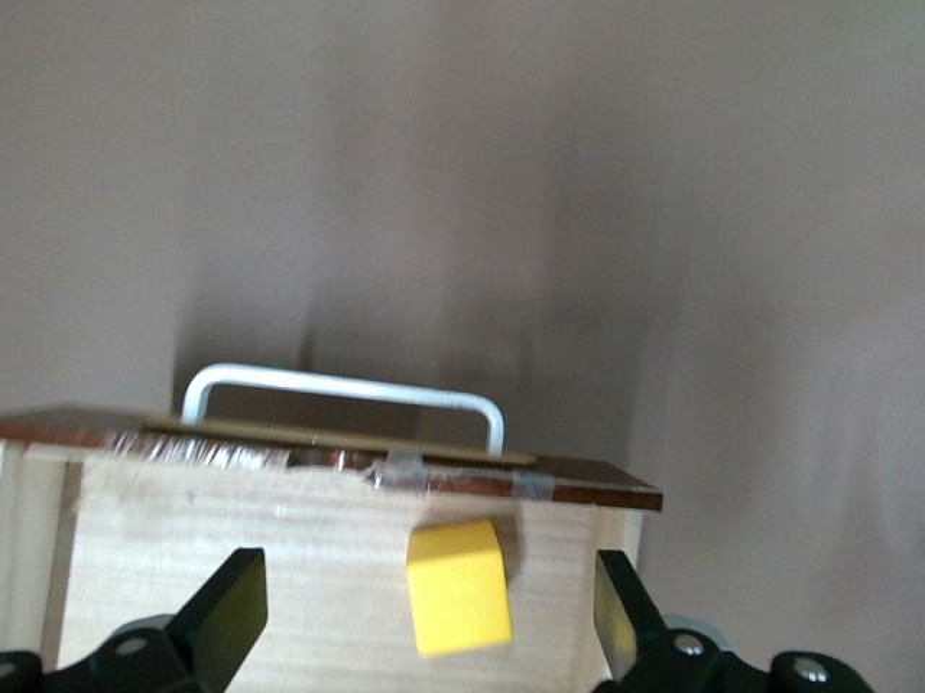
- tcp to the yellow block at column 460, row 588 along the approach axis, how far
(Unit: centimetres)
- Close to 11.9 centimetres.
